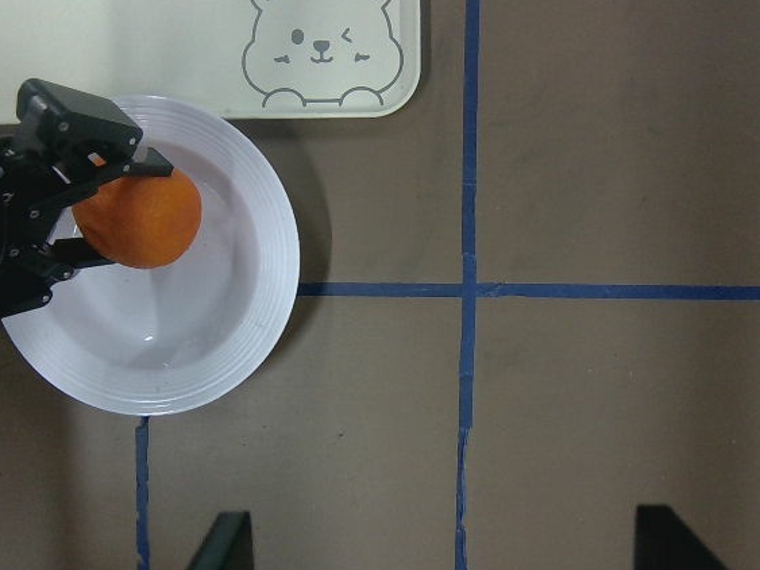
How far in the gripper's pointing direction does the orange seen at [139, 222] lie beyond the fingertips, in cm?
~22.6 cm.
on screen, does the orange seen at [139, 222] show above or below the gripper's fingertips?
Above.
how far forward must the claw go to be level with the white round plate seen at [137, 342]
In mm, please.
~302 mm.
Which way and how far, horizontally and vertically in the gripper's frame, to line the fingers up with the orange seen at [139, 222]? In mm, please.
Left by 166 mm, up by 82 mm.
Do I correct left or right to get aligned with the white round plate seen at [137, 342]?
Left.
